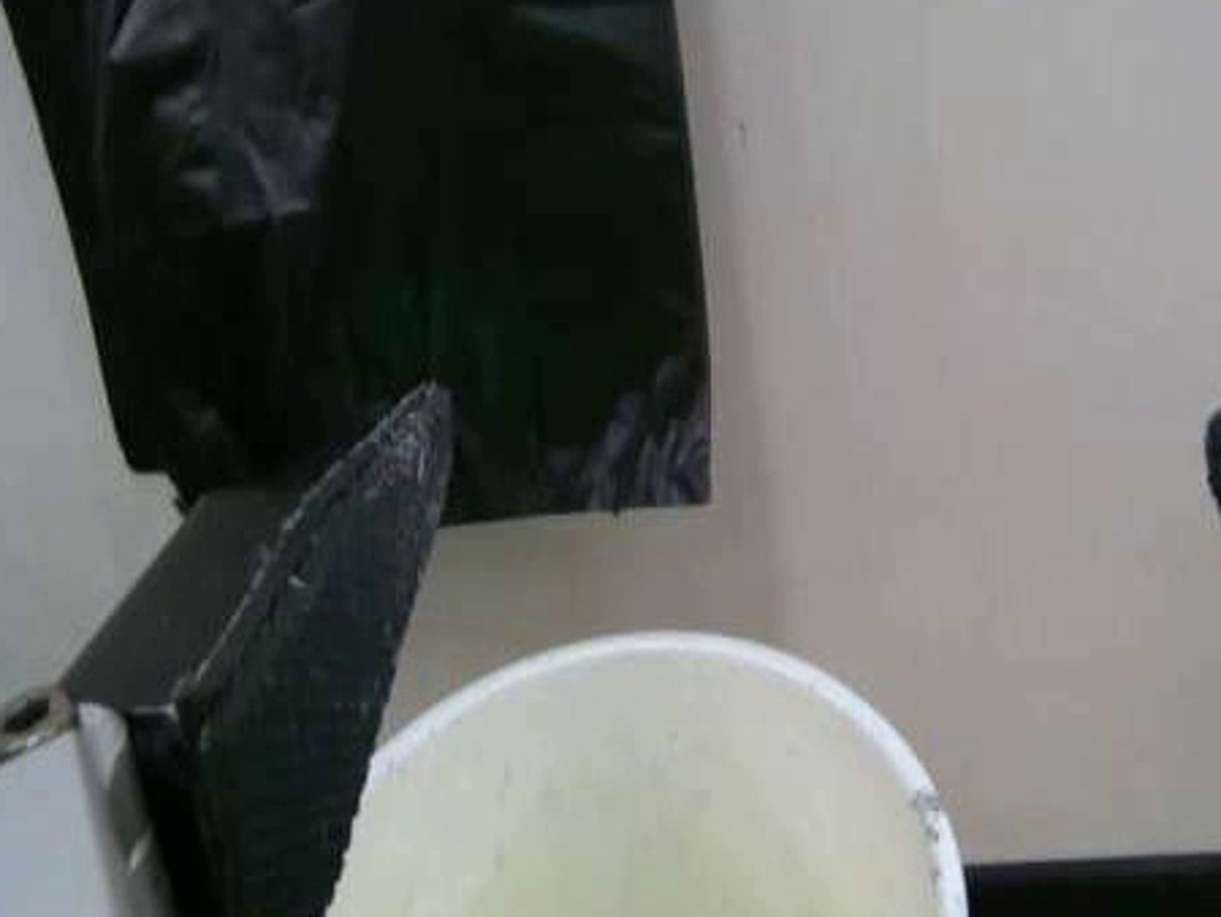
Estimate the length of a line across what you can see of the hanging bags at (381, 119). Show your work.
Real size ≈ 32.8 cm
Edges: (46, 153), (681, 90)
Size in the image = √((681 - 46)² + (153 - 90)²) = 638 px
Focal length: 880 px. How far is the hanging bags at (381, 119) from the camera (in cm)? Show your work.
Distance = focal length · real size / size in the image = 880 · 32.8 / 638 = 45.2 cm
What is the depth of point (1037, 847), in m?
0.599
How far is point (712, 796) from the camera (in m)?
0.439
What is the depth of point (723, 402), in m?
0.528
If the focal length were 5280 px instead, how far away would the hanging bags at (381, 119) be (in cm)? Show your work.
Distance = focal length · real size / size in the image = 5280 · 32.8 / 638 = 271.4 cm
